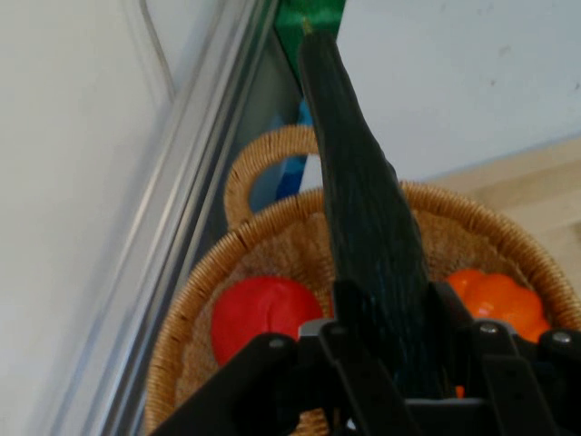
The straight-line distance between the long dark green cucumber at pixel x=368, y=201 and the spot at pixel x=54, y=354 is thirty-nine centimetres.
Of the spot at pixel x=30, y=255 and the orange pepper at pixel x=495, y=301, the shallower in depth is the orange pepper at pixel x=495, y=301.
The z-distance from the camera to the wicker basket at pixel x=195, y=310 is forty-two centimetres.
Of the red pepper at pixel x=259, y=313 and the long dark green cucumber at pixel x=368, y=201, the camera is farther from the red pepper.
The depth of the spot at pixel x=290, y=282 is forty centimetres.
